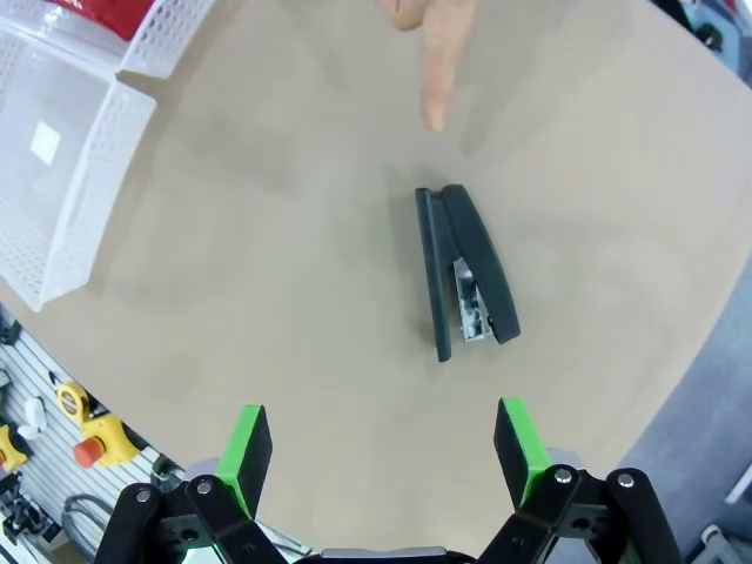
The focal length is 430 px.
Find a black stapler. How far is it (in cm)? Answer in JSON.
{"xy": [458, 246], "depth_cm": 27.7}
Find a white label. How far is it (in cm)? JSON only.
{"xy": [45, 140], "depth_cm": 33.9}
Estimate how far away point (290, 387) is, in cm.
34.3
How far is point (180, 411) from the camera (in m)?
0.367
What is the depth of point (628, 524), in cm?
7.4
